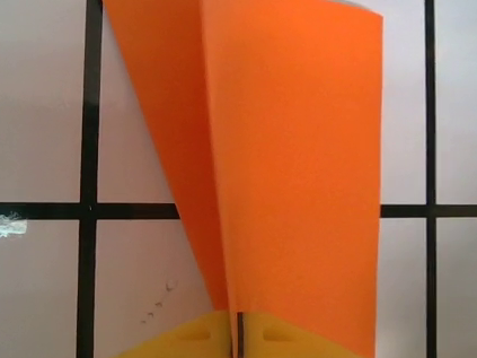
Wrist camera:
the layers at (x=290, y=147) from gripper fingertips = 51 mm.
